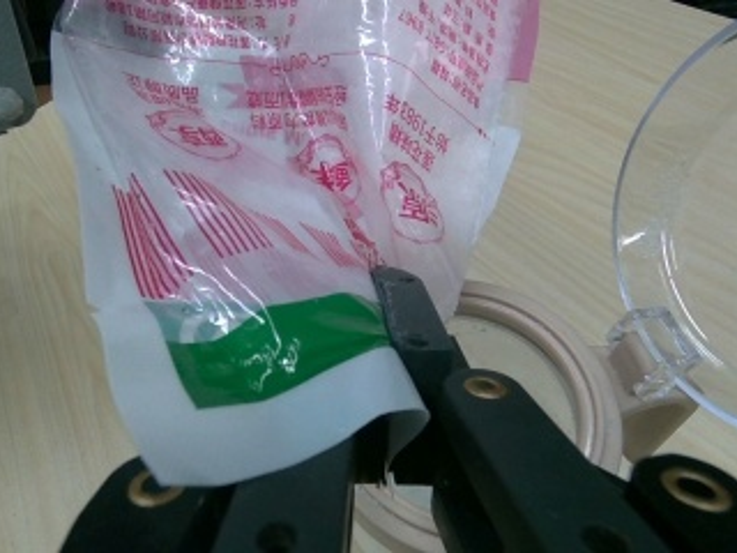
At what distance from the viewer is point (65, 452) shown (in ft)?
0.74

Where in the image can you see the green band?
[277, 346]

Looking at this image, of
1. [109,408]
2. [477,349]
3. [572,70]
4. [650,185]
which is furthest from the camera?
[572,70]

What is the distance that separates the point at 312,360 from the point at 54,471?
0.22 meters

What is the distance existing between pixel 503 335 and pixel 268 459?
0.11m

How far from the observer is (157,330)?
0.07 metres

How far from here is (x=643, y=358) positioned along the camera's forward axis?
129mm

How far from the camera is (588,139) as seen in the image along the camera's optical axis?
1.124ft

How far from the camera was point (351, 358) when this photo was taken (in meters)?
0.08

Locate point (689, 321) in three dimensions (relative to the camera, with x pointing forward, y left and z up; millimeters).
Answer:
(127, -77, -11)

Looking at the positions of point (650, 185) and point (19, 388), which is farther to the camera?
point (19, 388)

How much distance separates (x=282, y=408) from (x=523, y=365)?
0.338 feet

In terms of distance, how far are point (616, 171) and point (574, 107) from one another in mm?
70

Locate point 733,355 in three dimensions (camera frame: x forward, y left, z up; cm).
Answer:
(24.2, -16.6, -3.6)

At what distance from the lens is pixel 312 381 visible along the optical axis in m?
0.07

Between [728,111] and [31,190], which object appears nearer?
[728,111]

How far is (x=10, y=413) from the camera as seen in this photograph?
9.44 inches

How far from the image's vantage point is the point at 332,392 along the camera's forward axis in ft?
0.23
